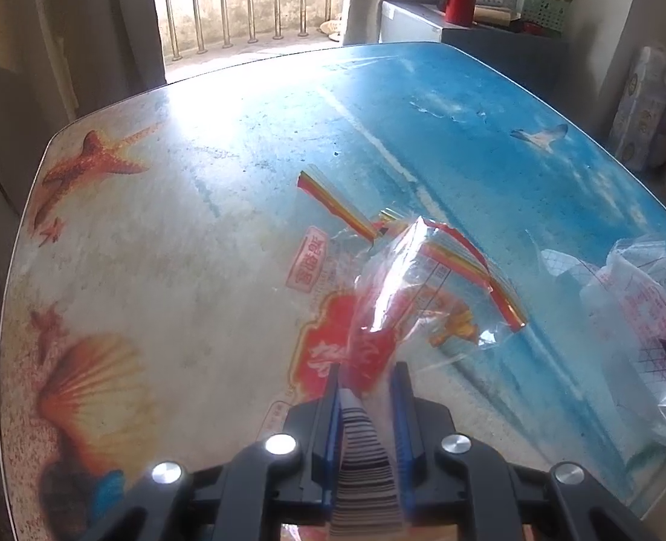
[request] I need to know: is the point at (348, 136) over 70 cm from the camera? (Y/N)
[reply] N
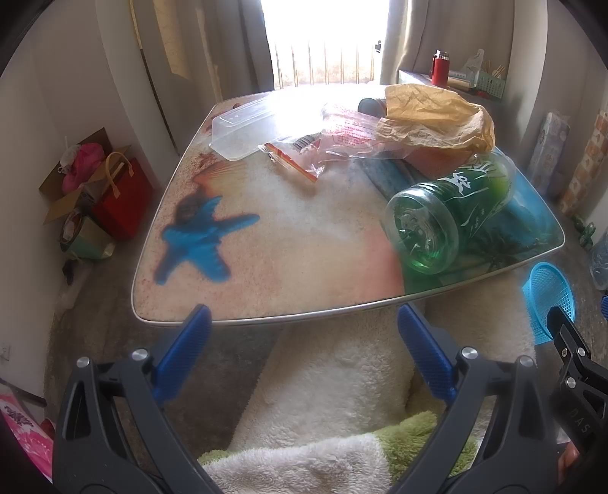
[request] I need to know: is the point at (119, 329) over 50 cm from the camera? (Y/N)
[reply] Y
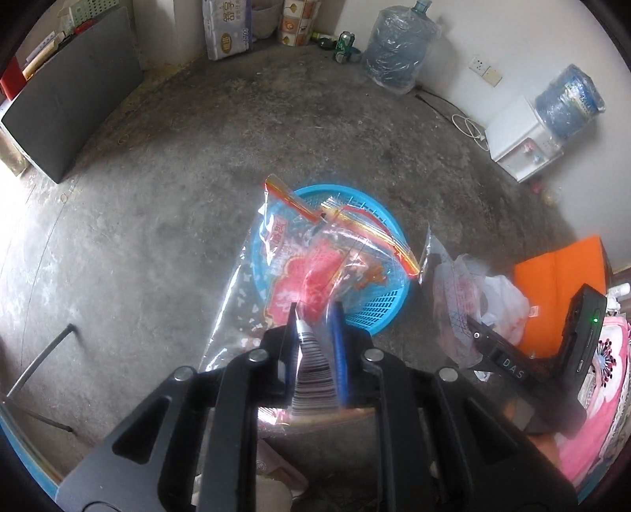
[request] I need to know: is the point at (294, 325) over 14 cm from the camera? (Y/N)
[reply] N
